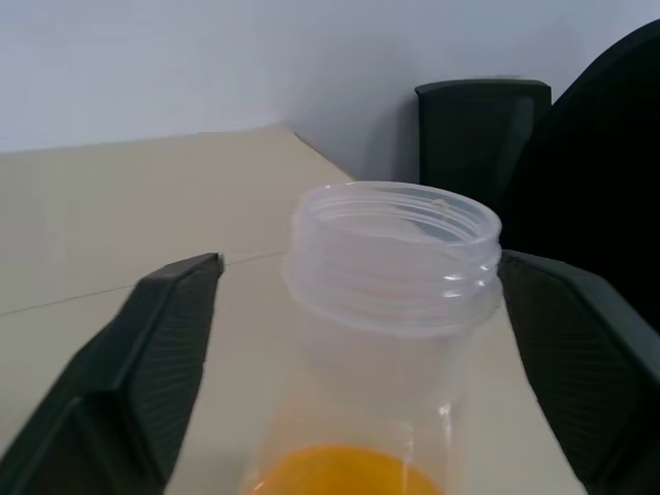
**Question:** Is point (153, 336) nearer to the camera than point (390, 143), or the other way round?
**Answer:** Point (153, 336) is in front.

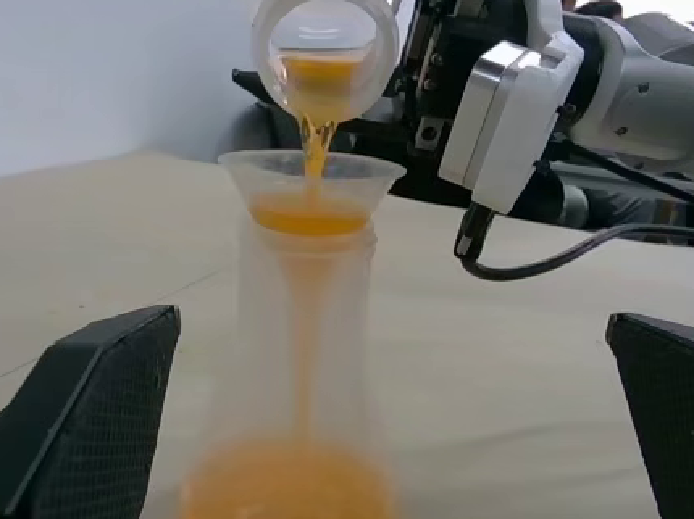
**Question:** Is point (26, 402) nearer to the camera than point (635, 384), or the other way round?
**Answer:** Point (26, 402) is in front.

